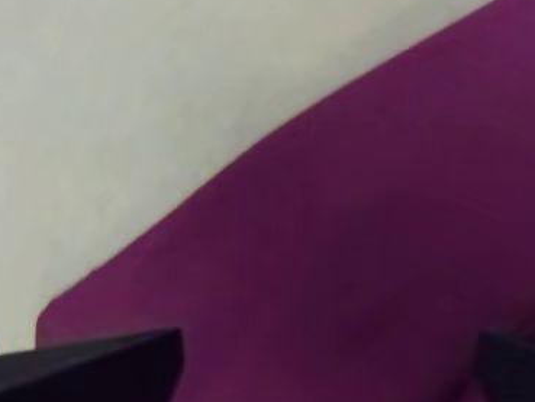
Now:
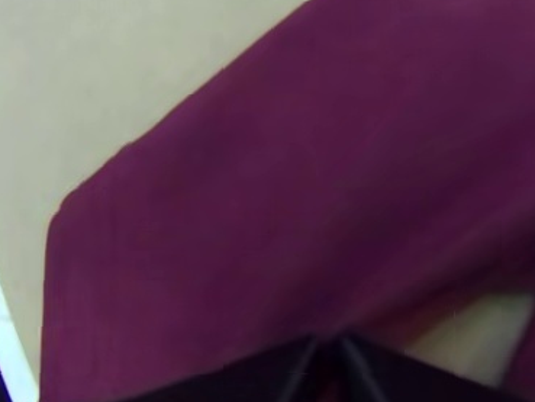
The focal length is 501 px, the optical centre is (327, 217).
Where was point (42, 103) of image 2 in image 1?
[23, 204]
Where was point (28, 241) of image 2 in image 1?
[20, 326]
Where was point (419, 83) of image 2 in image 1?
[312, 265]
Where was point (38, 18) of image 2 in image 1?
[14, 115]
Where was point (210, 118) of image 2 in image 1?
[157, 262]
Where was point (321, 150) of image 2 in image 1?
[237, 308]
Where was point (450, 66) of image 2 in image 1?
[338, 253]
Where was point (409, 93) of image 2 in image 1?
[304, 273]
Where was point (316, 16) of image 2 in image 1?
[239, 183]
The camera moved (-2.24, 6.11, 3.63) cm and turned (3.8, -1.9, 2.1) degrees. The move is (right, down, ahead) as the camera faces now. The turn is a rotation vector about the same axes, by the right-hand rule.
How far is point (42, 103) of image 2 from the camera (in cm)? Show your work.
Match in image 1: (23, 204)
Lens distortion: too large to triangulate
Depth ≈ 18.2 cm
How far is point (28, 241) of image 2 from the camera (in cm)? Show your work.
Match in image 1: (20, 326)
Lens distortion: too large to triangulate
Depth ≈ 17.1 cm
